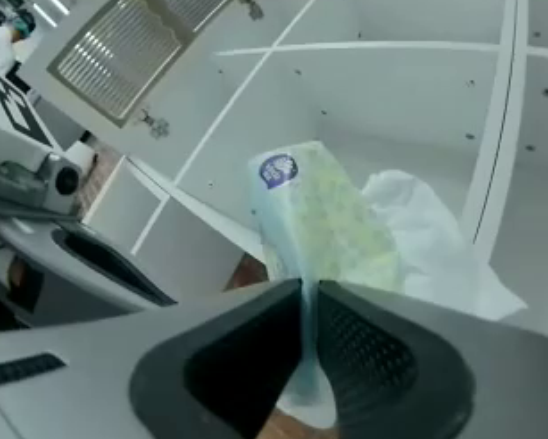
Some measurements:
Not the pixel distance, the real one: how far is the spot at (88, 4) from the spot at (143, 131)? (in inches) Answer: 12.5 inches
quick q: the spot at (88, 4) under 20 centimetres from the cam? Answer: No
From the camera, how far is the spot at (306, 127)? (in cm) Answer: 59.0 centimetres
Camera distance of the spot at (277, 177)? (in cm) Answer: 14.1 centimetres
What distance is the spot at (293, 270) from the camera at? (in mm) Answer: 128 millimetres
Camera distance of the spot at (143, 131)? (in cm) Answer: 62.2 centimetres
